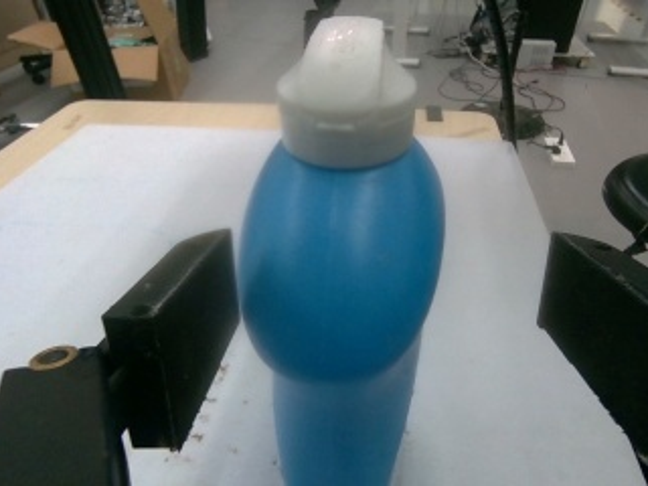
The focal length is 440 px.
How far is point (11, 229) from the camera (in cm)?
37.0
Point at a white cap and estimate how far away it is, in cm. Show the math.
Location: (347, 88)
Edges: (278, 92), (414, 92)
Span in the image = 414 - 278 = 136 px
True span ~ 3.1 cm
Depth = focal length * true span / span in the image = 440 * 3.1 / 136 = 10.0 cm
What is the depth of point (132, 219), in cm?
38.0
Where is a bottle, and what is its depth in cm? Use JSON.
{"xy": [345, 217], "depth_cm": 9.6}
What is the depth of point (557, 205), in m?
1.449
